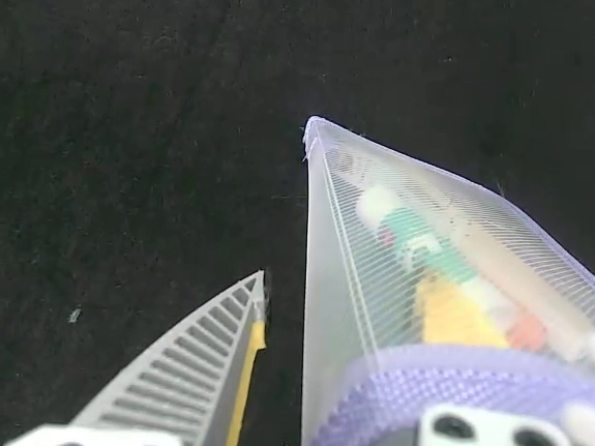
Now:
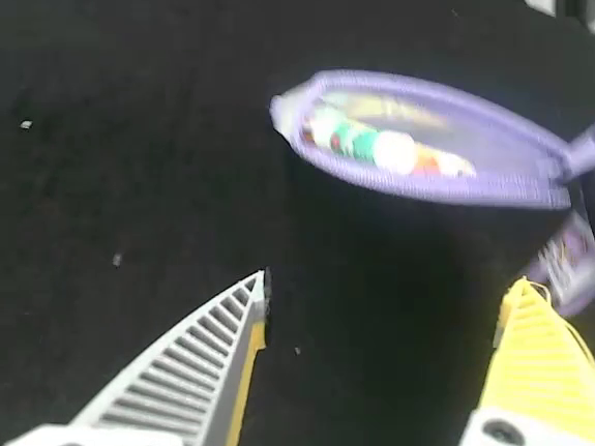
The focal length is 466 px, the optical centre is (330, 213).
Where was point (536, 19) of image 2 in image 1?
out of view
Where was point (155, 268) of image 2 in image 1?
[115, 278]
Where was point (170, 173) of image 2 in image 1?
[142, 138]
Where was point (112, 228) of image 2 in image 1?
[58, 213]
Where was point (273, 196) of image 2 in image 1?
[284, 192]
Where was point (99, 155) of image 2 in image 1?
[42, 97]
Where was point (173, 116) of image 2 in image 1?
[152, 43]
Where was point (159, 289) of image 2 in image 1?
[119, 307]
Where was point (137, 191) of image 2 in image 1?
[94, 162]
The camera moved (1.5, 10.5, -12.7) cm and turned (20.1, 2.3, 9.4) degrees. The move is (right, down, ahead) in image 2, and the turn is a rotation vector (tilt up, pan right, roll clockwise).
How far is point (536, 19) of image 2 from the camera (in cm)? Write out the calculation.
Match in image 1: out of view, so can't triangulate
Depth ≈ 50.4 cm
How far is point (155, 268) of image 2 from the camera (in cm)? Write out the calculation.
Match in image 1: (115, 278)
Lens distortion: small
Corrected for the turn = (115, 278) rotated by (-20.1, -2.3, -9.4) degrees = (90, 508)
Parallax in y = 508 - 268 = 240 px
Pixels from centre = 508 - 213 = 295 px
Depth = (focal length * move down - pixels from centre * move ahead) / parallax = (466 * 10.5 - 295 * (-12.7)) / 240 = (4893 - (-3746.5)) / 240 = 8639.5 / 240 = 36.0 cm
